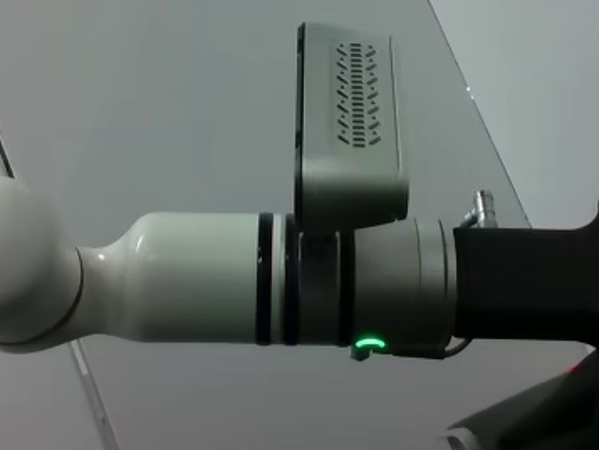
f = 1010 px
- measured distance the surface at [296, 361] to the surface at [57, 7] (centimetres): 34.3
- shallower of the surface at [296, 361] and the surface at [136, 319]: surface at [136, 319]
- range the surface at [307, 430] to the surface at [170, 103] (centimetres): 28.1
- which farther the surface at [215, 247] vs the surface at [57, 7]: surface at [57, 7]
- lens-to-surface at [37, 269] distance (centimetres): 40.6
